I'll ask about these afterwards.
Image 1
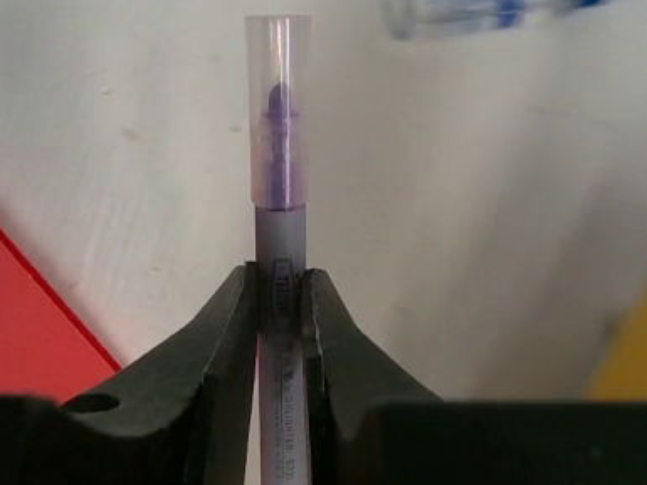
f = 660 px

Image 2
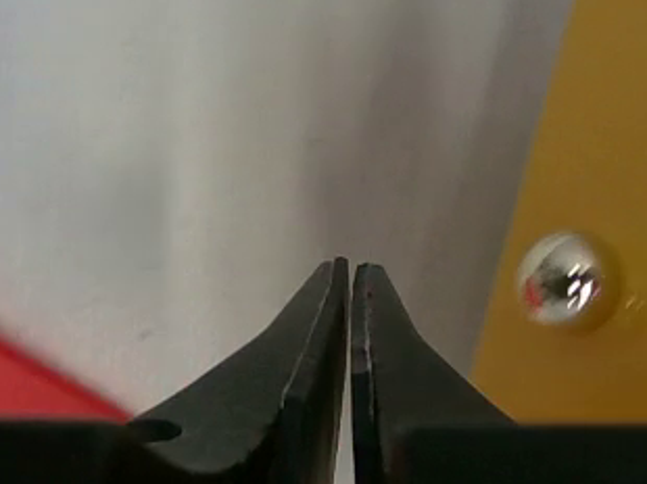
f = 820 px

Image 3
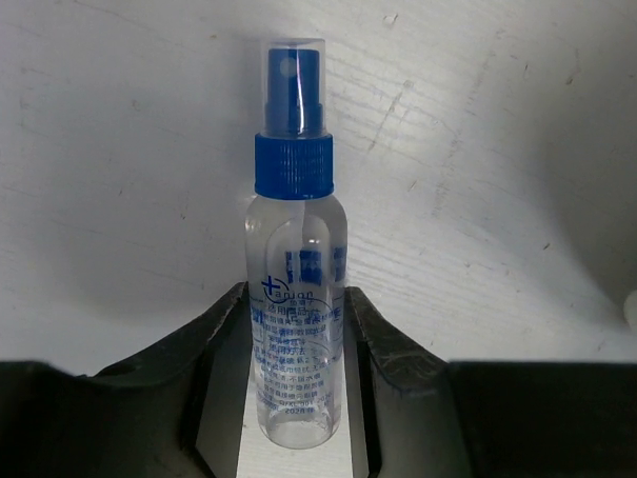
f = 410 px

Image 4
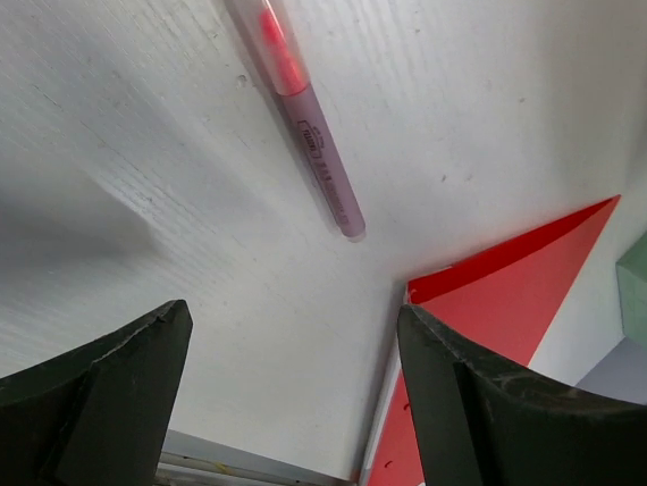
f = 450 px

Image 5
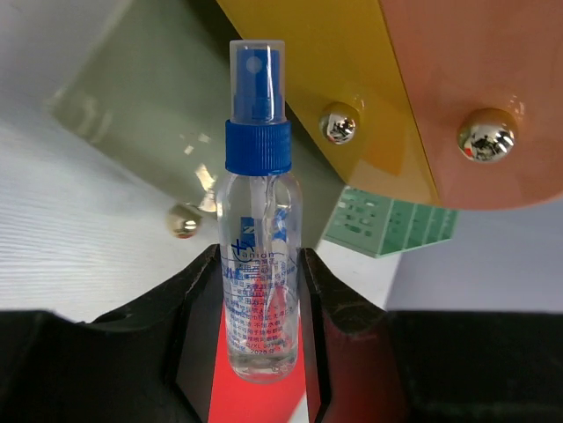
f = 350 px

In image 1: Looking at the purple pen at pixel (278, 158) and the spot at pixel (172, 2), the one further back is the spot at pixel (172, 2).
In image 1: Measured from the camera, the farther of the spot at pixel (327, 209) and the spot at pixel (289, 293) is the spot at pixel (327, 209).
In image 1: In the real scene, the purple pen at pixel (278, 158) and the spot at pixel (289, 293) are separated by 30 millimeters, point to point.
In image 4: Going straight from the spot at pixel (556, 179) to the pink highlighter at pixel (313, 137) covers 209 millimeters.
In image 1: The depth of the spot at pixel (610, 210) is 354 millimeters.
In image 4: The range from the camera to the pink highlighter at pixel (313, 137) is 158 millimeters.
